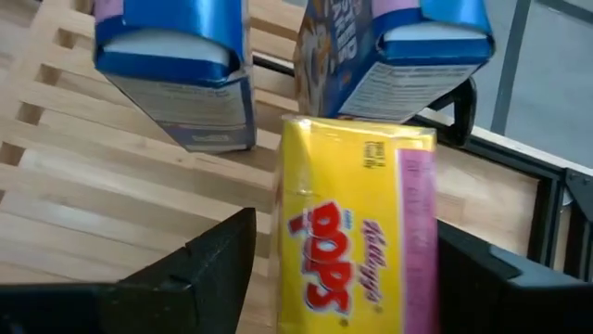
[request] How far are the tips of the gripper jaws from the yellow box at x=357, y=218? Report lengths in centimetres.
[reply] 3.3
